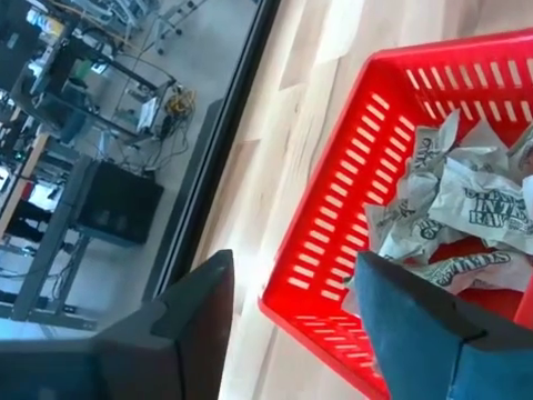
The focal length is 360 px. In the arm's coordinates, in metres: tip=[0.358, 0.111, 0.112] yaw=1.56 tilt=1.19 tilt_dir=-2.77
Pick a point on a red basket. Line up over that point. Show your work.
Red basket: pixel (485, 73)
Where the gripper would land: (440, 347)
Offset right in the picture ≈ 0.073 m
Offset up in the picture ≈ 0.091 m
Picture right, in the arm's axes = (cos(yaw), sin(yaw)) = (cos(1.56), sin(1.56)) = (0.011, 1.000)
Picture up, in the arm's axes = (-sin(yaw), cos(yaw)) = (-1.000, 0.011)
Move = offset right × picture right + offset up × picture up = 0.073 × (0.011, 1.000) + 0.091 × (-1.000, 0.011) = (-0.090, 0.074) m
New position = tip + move = (0.358, 0.111) + (-0.090, 0.074) = (0.268, 0.185) m
Length of the move = √((-0.090)² + 0.074²) = 0.117 m
Lined up already (within 0.02 m)? 0.117 ≥ 0.02, so no
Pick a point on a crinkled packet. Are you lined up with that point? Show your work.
Crinkled packet: pixel (498, 211)
Where the gripper would land: (440, 347)
Offset right in the picture ≈ 0.050 m
Offset up in the picture ≈ 0.039 m
Picture right, in the arm's axes = (cos(yaw), sin(yaw)) = (cos(1.56), sin(1.56)) = (0.011, 1.000)
Picture up, in the arm's axes = (-sin(yaw), cos(yaw)) = (-1.000, 0.011)
Move = offset right × picture right + offset up × picture up = 0.050 × (0.011, 1.000) + 0.039 × (-1.000, 0.011) = (-0.038, 0.050) m
New position = tip + move = (0.358, 0.111) + (-0.038, 0.050) = (0.320, 0.161) m
Length of the move = √((-0.038)² + 0.050²) = 0.063 m
Lined up (within 0.02 m)? 0.063 ≥ 0.02, so no
